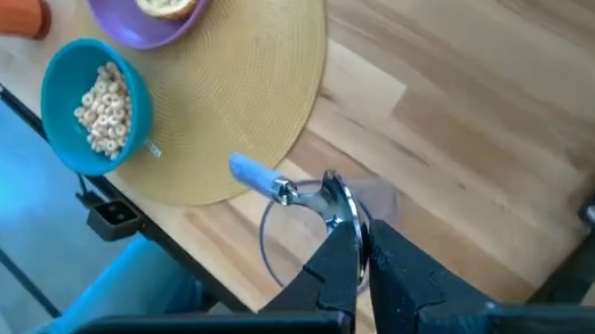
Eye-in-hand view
Query: Looking at this photo, what's the depth of the point at (432, 226)? Reply in plain English.
Result: The depth of the point at (432, 226) is 35.3 cm.
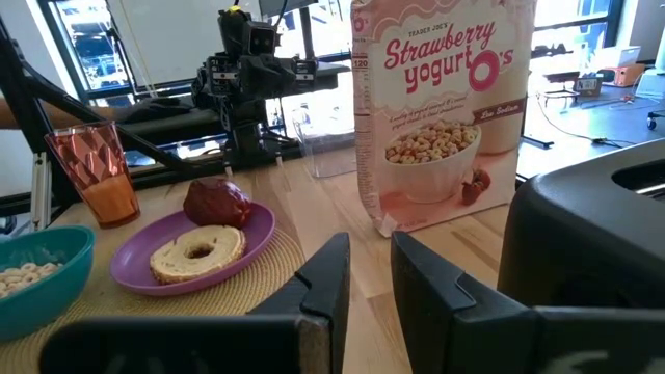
Query: Looking at this photo, what's the depth of the point at (637, 42)? Reply in plain English.
Result: The depth of the point at (637, 42) is 396.5 cm.
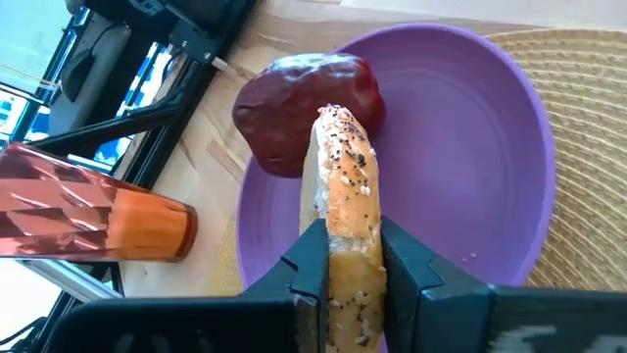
Query: Looking at this photo, what's the depth of the point at (448, 138)? Reply in plain English.
Result: The depth of the point at (448, 138) is 16.9 cm.
